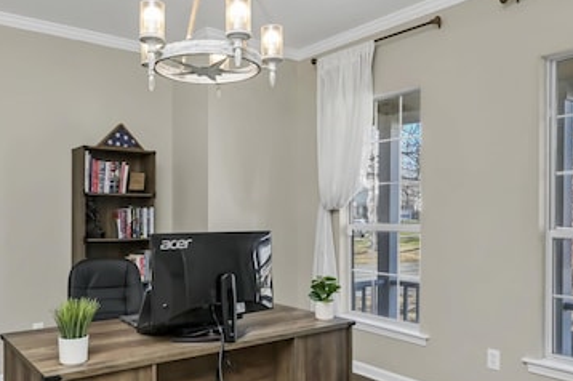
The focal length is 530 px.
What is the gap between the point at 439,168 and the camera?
3766 millimetres

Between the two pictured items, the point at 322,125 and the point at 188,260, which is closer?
the point at 188,260

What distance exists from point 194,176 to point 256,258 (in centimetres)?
212

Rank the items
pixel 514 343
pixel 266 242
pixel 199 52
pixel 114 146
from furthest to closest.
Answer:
pixel 114 146, pixel 514 343, pixel 266 242, pixel 199 52

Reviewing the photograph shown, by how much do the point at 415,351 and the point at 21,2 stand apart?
3721 millimetres

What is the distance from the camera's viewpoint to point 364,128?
4.20 metres

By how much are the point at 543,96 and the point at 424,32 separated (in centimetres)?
100

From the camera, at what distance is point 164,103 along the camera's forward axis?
4650 millimetres

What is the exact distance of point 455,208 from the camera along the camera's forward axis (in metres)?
3.65

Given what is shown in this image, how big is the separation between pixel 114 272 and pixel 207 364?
98 centimetres

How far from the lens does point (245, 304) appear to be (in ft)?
7.75

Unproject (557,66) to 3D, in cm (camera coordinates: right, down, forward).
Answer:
(159, -72, 332)

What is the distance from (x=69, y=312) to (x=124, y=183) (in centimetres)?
251

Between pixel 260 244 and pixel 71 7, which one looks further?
pixel 71 7

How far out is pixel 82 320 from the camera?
5.77 ft

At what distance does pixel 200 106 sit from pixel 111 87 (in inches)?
30.1

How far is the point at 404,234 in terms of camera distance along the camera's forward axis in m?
4.11

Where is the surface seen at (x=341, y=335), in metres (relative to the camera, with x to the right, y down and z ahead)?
(0.27, 0.71, 2.56)

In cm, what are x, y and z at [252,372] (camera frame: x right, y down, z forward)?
(-17, 87, 246)

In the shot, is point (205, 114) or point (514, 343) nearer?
point (514, 343)

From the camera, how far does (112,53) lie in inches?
172

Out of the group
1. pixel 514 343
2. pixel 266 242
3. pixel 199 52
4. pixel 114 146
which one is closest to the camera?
pixel 199 52

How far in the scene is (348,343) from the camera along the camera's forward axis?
2580mm
